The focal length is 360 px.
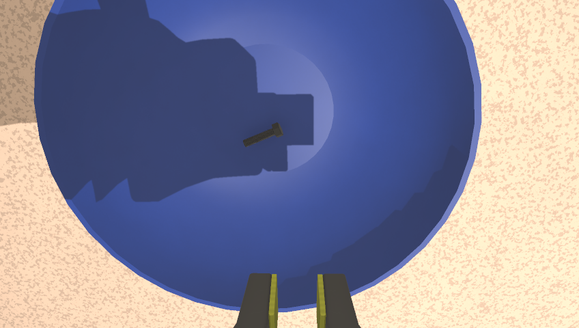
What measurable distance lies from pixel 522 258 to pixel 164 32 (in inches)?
11.13

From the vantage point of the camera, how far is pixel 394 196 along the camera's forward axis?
20.7 cm

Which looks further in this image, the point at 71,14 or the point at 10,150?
the point at 10,150

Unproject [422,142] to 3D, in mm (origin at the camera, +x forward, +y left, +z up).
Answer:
(193, -71, 11)

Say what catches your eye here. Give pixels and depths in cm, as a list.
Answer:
- bowl [223,82]: 21.1 cm
- bolt [264,135]: 21.8 cm

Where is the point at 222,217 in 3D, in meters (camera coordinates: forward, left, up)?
(0.232, 0.043, -0.034)

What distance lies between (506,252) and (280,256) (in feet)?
0.549

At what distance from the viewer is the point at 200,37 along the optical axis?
0.650 ft

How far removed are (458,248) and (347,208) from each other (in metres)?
0.099

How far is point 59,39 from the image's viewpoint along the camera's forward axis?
151mm

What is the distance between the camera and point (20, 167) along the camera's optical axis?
23.9cm

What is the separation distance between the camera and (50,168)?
16.9 cm

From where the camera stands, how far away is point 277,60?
0.206 metres

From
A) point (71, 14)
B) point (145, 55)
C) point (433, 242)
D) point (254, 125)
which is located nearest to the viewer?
point (71, 14)

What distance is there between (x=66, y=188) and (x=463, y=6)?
0.741ft

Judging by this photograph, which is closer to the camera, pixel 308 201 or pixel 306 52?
pixel 306 52

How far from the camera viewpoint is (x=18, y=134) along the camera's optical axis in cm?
23.0

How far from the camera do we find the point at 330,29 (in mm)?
193
